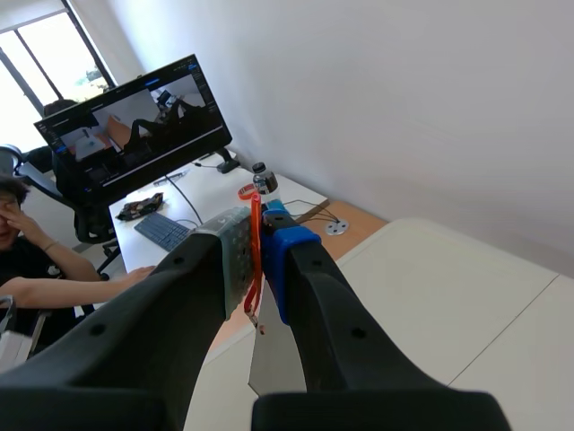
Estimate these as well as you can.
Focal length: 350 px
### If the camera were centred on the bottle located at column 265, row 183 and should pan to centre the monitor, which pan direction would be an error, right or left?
Right.

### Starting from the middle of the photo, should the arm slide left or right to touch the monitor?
Left.

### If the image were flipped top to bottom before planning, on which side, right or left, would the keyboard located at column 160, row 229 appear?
Left.

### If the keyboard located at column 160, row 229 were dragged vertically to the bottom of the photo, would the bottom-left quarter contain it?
Yes.

